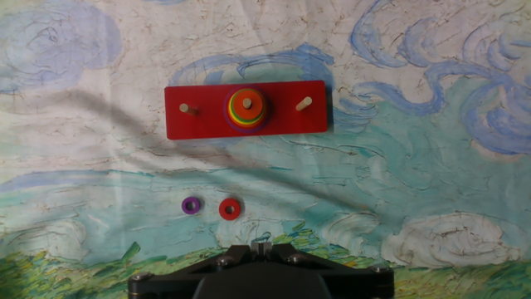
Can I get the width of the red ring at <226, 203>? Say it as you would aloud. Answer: One inch
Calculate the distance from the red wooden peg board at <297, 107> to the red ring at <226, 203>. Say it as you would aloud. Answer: Five inches
